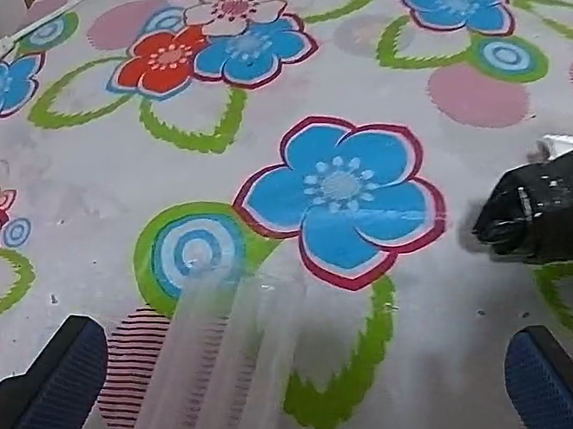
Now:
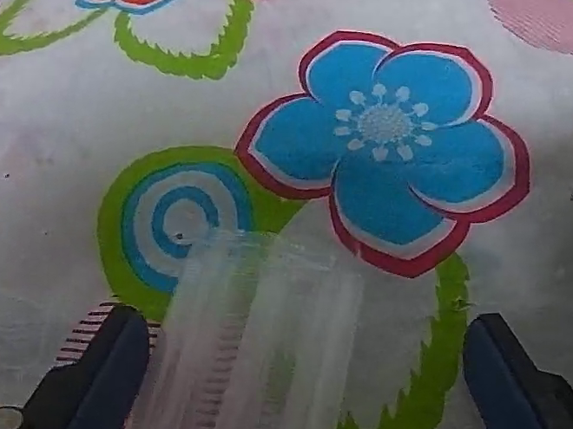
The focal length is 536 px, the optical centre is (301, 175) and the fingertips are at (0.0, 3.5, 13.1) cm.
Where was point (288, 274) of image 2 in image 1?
[259, 291]
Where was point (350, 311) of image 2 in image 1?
[305, 314]
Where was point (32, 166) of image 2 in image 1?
[81, 215]
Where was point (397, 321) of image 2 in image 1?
[342, 319]
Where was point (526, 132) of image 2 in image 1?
[445, 188]
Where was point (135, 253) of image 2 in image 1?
[162, 275]
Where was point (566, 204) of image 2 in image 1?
[471, 238]
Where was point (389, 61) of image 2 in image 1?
[347, 139]
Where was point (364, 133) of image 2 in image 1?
[325, 192]
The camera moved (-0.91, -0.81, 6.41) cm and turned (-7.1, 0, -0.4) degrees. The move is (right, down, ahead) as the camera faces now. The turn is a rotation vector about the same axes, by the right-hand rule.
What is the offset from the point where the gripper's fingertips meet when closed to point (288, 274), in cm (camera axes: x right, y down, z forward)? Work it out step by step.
Match in image 1: (259, 291)
Lens distortion: small
Corrected for the turn = (259, 291) rotated by (7.1, 0, 0.4) degrees = (259, 223)
Disparity in y = 223 − 274 = -51 px
Pixels from centre = 223 − 175 = 48 px
Depth = (focal length × move down − pixels from centre × move ahead) ÷ disparity = (536 × (-0.81) − 48 × 6.41) ÷ (-51) = (-434.16 − 307.68) ÷ (-51) = -741.84 ÷ (-51) = 14.5 cm
Right of the camera = (x − centre x) × depth ÷ focal length = (288 − 301) × 14.5 ÷ 536 = -0.4 cm
Down from the camera = (y − centre y) × depth ÷ focal length = (274 − 175) × 14.5 ÷ 536 = 2.7 cm
From the fingertips = (right, down, depth) − fingertips = (-0.4, 2.7, 14.5) − (0.0, 3.5, 13.1) = (-0.4, -0.8, 1.4) cm
Would closing now pinch that exact spot? no
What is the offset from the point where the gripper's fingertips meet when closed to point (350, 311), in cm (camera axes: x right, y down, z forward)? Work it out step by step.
Match in image 1: (305, 314)
Lens distortion: small
Corrected for the turn = (305, 314) rotated by (7.1, 0, 0.4) degrees = (304, 245)
Disparity in y = 245 − 311 = -66 px
Pixels from centre = 245 − 175 = 70 px
Depth = (focal length × move down − pixels from centre × move ahead) ÷ disparity = (536 × (-0.81) − 70 × 6.41) ÷ (-66) = (-434.16 − 448.7) ÷ (-66) = -882.86 ÷ (-66) = 13.4 cm
Right of the camera = (x − centre x) × depth ÷ focal length = (350 − 301) × 13.4 ÷ 536 = 1.2 cm
Down from the camera = (y − centre y) × depth ÷ focal length = (311 − 175) × 13.4 ÷ 536 = 3.4 cm
From the fingertips = (right, down, depth) − fingertips = (1.2, 3.4, 13.4) − (0.0, 3.5, 13.1) = (1.2, -0.1, 0.3) cm
Would closing now pinch that exact spot? yes
